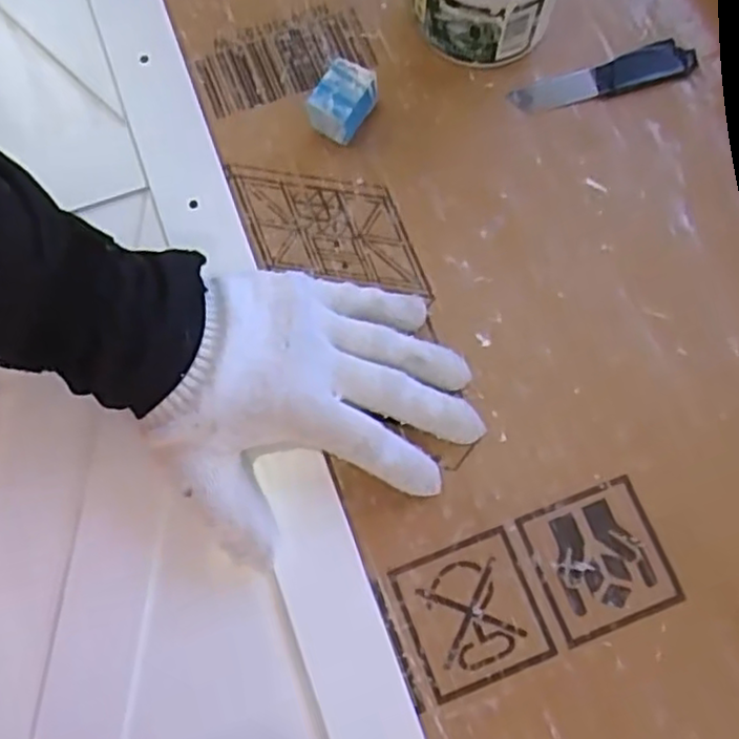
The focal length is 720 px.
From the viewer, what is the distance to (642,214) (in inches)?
15.44

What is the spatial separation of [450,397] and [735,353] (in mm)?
150

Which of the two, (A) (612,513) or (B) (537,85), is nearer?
(A) (612,513)

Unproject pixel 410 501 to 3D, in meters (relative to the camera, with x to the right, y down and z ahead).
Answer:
(0.021, 0.066, 0.361)

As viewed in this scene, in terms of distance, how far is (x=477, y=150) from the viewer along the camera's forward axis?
0.403 meters

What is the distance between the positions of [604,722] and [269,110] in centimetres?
35.9

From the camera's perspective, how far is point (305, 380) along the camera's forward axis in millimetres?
328

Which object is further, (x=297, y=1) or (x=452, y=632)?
(x=297, y=1)

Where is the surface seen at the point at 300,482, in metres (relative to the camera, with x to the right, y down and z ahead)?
(-0.034, 0.056, 0.356)

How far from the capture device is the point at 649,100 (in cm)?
40.6

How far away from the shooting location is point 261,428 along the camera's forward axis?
0.329m

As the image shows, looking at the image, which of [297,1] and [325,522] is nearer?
[325,522]

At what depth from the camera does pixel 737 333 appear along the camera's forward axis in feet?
1.229

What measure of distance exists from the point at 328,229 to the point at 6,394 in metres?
0.186

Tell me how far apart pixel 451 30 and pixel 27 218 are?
0.794 feet

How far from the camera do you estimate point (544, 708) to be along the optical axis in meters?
0.334

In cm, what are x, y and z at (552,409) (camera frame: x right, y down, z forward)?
(9.4, 2.1, 36.9)

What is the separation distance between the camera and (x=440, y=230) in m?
0.392

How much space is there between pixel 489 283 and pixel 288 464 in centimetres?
14.2

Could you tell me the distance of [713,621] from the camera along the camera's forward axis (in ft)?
1.116

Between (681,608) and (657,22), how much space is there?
1.054ft
